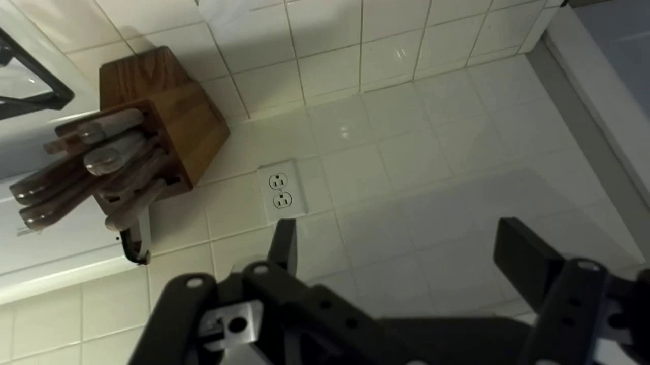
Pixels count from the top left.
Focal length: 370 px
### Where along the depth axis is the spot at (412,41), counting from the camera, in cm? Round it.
Approx. 65 cm

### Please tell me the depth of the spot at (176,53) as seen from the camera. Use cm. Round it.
Approx. 55 cm

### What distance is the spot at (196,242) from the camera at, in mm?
Approx. 646 mm

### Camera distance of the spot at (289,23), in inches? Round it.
Approx. 22 in

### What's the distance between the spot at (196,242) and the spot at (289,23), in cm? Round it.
Approx. 39 cm

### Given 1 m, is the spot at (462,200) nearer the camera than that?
Yep

